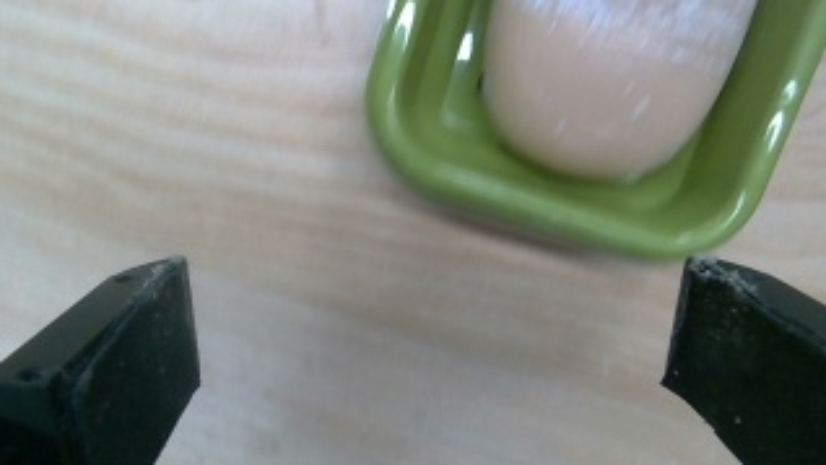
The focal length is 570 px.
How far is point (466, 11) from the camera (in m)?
0.13
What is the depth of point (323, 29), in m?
0.15
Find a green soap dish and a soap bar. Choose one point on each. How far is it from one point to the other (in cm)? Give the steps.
Green soap dish: at (668, 214), depth ≈ 13.5 cm
Soap bar: at (619, 27), depth ≈ 11.8 cm
Gap in the image plane ≈ 4.2 cm
Depth gap = 13.5 - 11.8 = 1.7 cm
Distance = √(gap in the image plane² + depth gap²) = √(4.2² + 1.7²) = 4.5 cm
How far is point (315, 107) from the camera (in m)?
0.15
